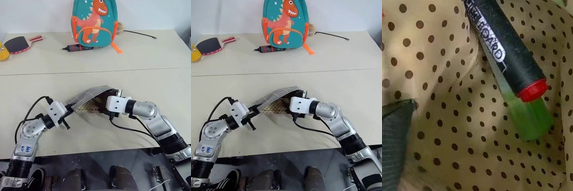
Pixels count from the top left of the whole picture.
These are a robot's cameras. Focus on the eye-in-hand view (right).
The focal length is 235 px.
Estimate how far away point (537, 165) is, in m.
0.150
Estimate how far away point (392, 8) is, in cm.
8.9
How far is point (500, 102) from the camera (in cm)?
15.6
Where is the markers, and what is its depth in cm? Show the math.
Pixel: (505, 63)
Endpoints: (480, 37), (507, 21)
Span in the image = √((507 - 480)² + (37 - 21)²) = 31 px
Real span ≈ 1.8 cm
Distance from the camera = focal length × real span / span in the image = 235 × 1.8 / 31 = 13.6 cm
